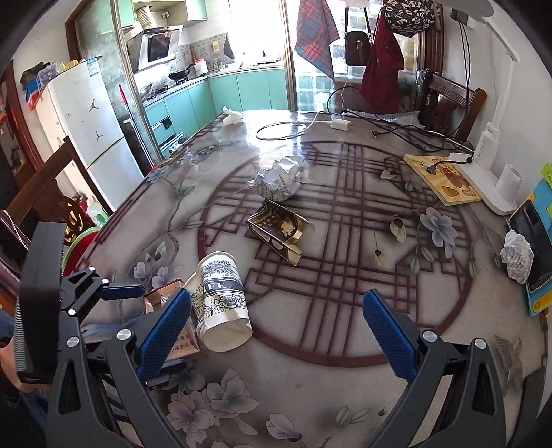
<question>Has the cup at [221, 303] got more than 90 millimetres of space between it and the camera?</question>
<answer>Yep.</answer>
<question>The cup at [221, 303] to the tissue at [232, 115], how far? (Unit: millimetres) A rough figure will do. Don't use digits.</question>
<answer>Five hundred sixty-seven millimetres.</answer>
<question>For the log: distance between the spot at [230, 265] and the spot at [184, 124]? (Unit: millimetres) A rough figure will do. Don't use digits.</question>
<answer>Two thousand four hundred ninety-six millimetres.</answer>
<question>What distance is there between the spot at [257, 184] and the spot at [166, 389]? (Unit: millimetres) A rough figure will do. Don't use digits.</question>
<answer>Two hundred eighty-three millimetres.</answer>
<question>Please identify which of the tissue at [232, 115] and the spot at [237, 162] is nearest the camera.</question>
<answer>The spot at [237, 162].</answer>
<question>Depth estimate for the spot at [257, 184], please. (Unit: millimetres) A rough figure will do. Don't use digits.</question>
<answer>Two hundred eighty-nine millimetres.</answer>
<question>Give me the depth of the spot at [184, 124]. (Unit: millimetres) A rough figure will do. Don't use digits.</question>
<answer>Two thousand eighty-one millimetres.</answer>
